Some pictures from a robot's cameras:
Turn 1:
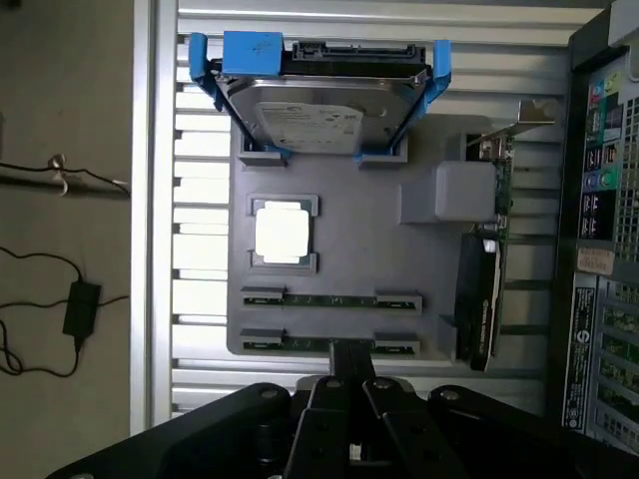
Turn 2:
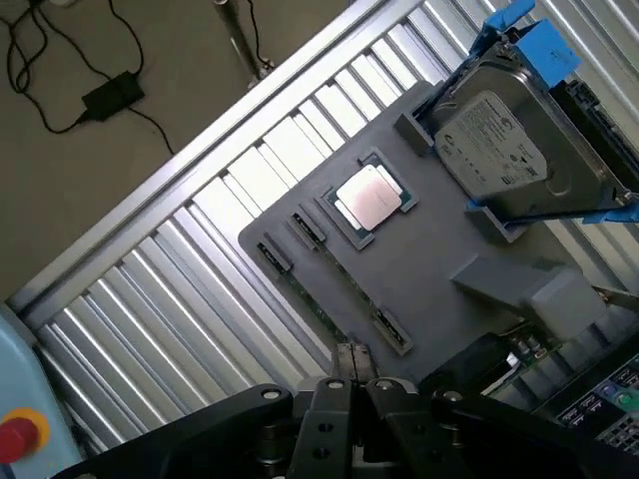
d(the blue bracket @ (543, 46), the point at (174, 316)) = 0.319 m
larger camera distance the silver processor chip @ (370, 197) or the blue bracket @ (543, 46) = the silver processor chip
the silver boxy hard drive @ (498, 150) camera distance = 0.236 m
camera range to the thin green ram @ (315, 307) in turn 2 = 0.329 m
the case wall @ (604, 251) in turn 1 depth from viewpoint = 0.284 m
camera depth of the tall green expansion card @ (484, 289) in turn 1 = 0.256 m
